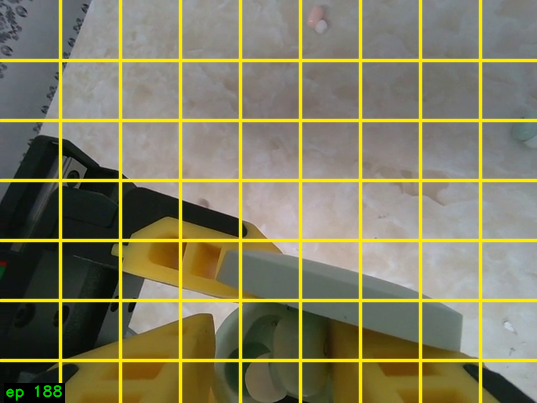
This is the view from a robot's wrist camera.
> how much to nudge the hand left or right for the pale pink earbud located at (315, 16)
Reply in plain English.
My estimate is 1.9 inches to the right.
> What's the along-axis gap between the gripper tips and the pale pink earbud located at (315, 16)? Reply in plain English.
Close to 12.3 inches.
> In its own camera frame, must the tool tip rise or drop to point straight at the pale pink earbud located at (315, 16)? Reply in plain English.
Camera frame says up.
